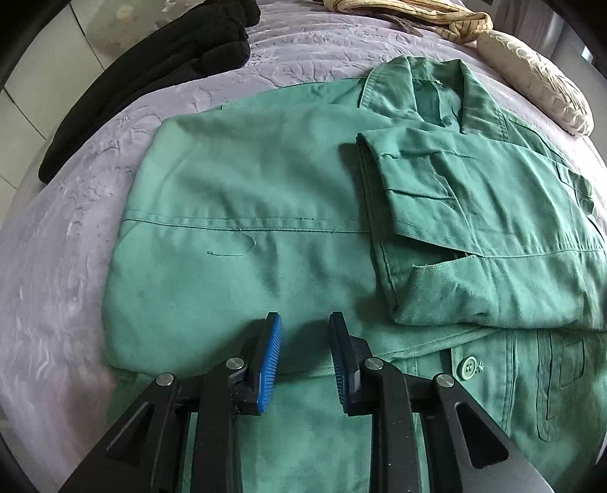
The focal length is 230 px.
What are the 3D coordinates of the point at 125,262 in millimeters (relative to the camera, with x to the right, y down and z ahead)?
(-123, 3, 127)

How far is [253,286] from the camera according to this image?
124 millimetres

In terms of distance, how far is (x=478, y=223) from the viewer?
0.126m

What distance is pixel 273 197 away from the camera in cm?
14.1

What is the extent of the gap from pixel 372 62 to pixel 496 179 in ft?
0.648

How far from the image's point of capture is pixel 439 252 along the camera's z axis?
0.404ft

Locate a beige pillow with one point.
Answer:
[538,68]

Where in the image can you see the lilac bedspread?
(56, 246)

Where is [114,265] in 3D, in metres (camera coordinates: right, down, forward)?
(-0.136, 0.006, 0.127)

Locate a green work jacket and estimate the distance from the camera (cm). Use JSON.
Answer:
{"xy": [246, 189], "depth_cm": 14.3}

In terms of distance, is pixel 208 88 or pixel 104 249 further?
pixel 208 88

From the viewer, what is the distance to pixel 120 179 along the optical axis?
0.487 feet

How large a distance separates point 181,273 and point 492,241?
20.2cm

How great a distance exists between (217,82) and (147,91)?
115 mm

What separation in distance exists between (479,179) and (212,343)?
8.40 inches

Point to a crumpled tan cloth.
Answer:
[417, 15]

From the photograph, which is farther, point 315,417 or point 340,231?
point 340,231

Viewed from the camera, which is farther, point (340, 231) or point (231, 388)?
point (340, 231)

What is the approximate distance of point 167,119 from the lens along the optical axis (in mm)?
163

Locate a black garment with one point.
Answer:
(152, 63)

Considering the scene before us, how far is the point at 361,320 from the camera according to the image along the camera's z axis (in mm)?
122

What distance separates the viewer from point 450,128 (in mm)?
164
